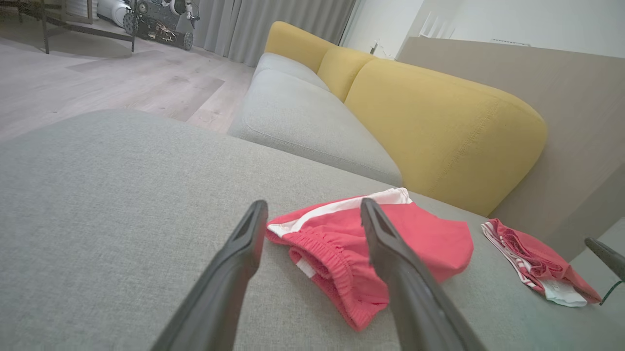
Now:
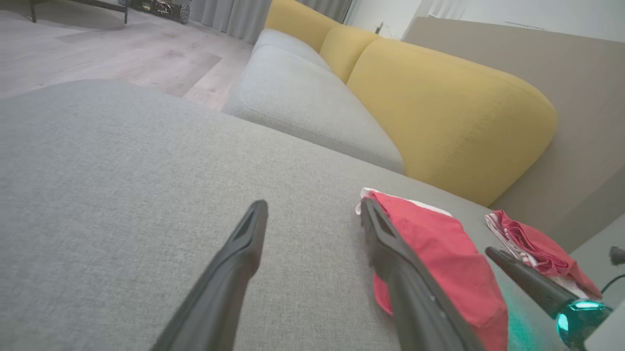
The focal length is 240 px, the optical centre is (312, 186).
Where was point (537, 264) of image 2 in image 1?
[531, 268]
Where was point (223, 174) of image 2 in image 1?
[235, 193]
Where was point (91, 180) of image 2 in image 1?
[120, 201]
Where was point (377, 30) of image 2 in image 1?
[372, 50]
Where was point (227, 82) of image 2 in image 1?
[230, 104]
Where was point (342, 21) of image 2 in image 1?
[338, 43]
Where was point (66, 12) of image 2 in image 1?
[76, 43]
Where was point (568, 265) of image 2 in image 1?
[562, 269]
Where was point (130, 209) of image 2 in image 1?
[155, 226]
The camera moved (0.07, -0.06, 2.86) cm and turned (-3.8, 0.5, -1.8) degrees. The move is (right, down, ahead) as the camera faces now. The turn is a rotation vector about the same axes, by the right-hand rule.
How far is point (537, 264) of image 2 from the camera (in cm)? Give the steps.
In image 1: (531, 268)
Lens distortion: too large to triangulate
Estimated depth ~ 36.9 cm
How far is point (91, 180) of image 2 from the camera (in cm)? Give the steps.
In image 1: (120, 201)
Lens distortion: too large to triangulate
Estimated depth ~ 20.0 cm
